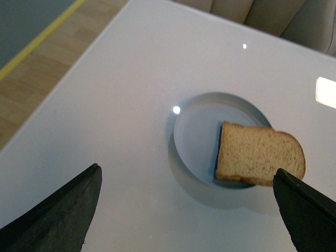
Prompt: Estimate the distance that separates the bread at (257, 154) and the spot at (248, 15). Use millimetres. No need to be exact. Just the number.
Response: 538

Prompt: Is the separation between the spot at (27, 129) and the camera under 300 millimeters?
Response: no

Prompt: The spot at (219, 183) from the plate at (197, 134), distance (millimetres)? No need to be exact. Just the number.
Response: 101

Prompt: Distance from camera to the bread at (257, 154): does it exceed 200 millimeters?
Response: yes

